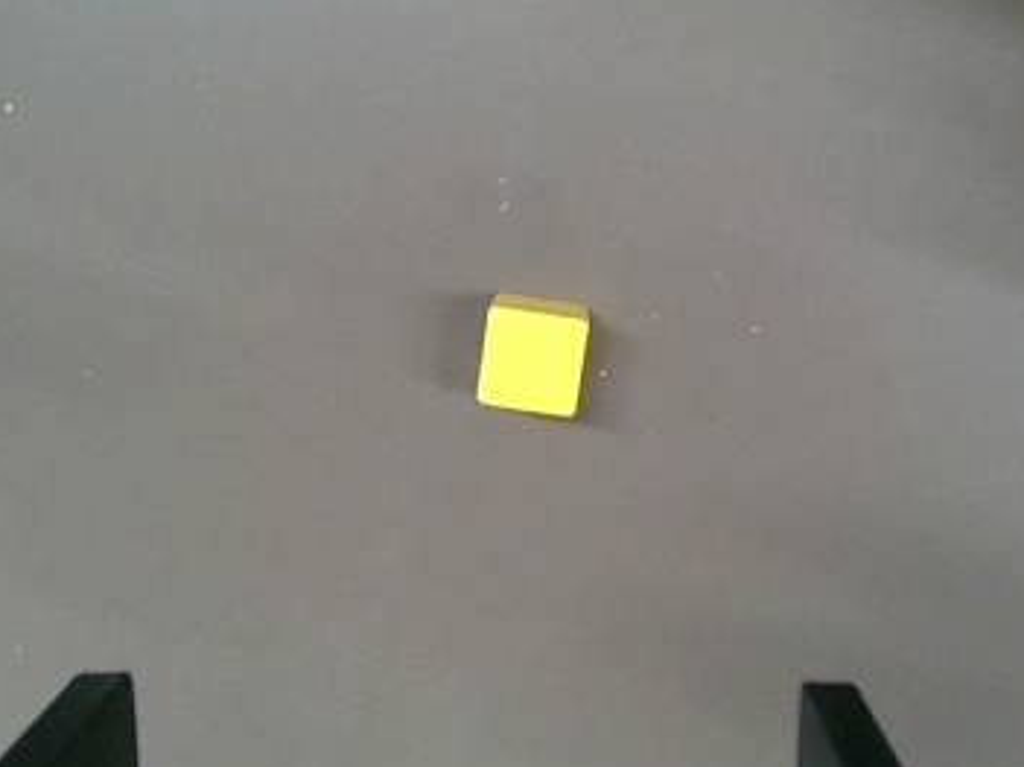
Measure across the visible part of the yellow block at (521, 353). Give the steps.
Actual span ≈ 4.7 cm
Edges: (486, 348), (581, 362)
Span in pixels = √((581 - 486)² + (362 - 348)²) = 96 px
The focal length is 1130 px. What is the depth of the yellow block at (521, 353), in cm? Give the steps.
Depth = focal length × actual span / span in pixels = 1130 × 4.7 / 96 = 55.3 cm
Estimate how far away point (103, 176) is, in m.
0.609
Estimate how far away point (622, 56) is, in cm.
58.7
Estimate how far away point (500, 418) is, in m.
0.617
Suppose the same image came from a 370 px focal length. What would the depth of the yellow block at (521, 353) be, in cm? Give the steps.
Depth = focal length × actual span / span in pixels = 370 × 4.7 / 96 = 18.1 cm
